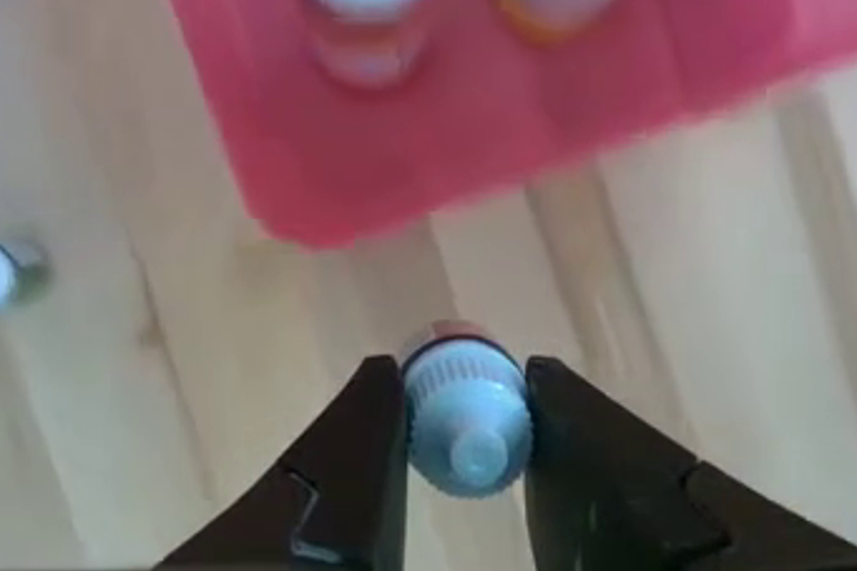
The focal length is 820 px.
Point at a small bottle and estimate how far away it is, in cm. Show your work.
Location: (466, 413)
Endpoints: (461, 338), (476, 496)
Apparent span = √((476 - 461)² + (496 - 338)²) = 159 px
True span ≈ 2.0 cm
Depth = focal length × true span / apparent span = 820 × 2.0 / 159 = 10.3 cm
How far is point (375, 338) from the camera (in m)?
0.253
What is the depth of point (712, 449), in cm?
25.9
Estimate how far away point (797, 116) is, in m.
0.256
